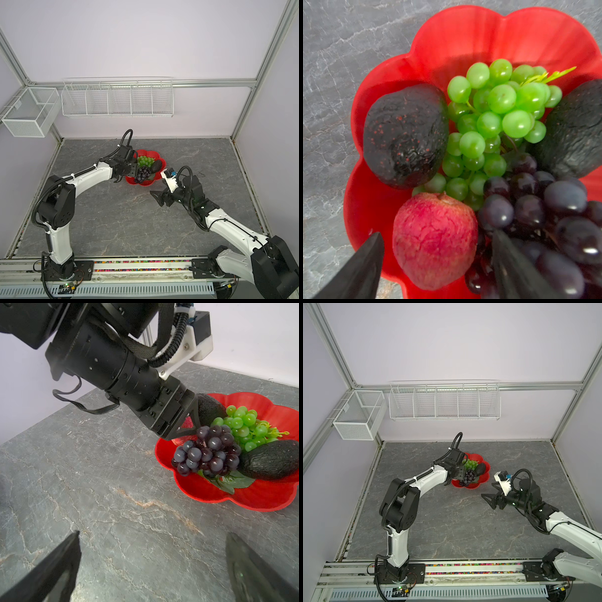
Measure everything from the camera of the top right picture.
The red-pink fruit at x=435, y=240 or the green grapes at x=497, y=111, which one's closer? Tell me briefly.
The red-pink fruit, I think.
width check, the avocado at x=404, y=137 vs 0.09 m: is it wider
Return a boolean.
false
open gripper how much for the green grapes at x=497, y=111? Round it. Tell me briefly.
Approximately 0.02 m.
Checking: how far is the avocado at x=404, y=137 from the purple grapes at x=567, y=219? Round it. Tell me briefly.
Best guess: 0.09 m.
